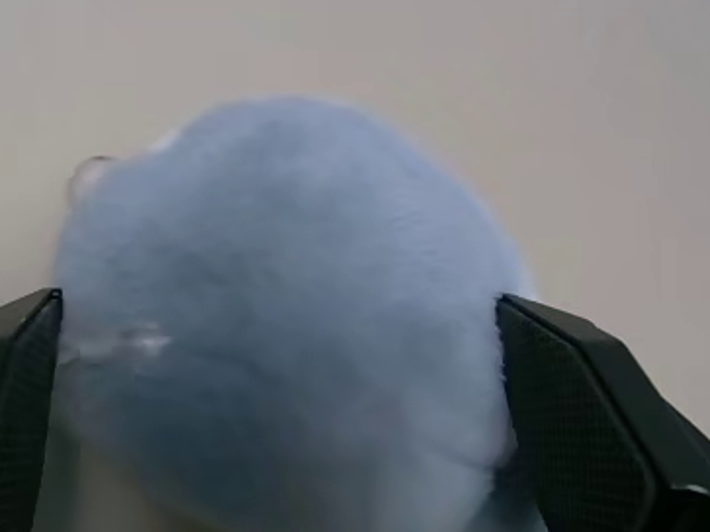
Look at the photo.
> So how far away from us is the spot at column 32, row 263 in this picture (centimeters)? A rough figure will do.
I'd say 15 centimeters.
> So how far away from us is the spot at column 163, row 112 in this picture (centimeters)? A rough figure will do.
I'd say 18 centimeters.
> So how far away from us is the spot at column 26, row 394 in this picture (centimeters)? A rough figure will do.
I'd say 10 centimeters.
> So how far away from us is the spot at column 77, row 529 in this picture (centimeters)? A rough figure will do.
I'd say 14 centimeters.
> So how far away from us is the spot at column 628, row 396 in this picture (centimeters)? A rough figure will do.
I'd say 10 centimeters.
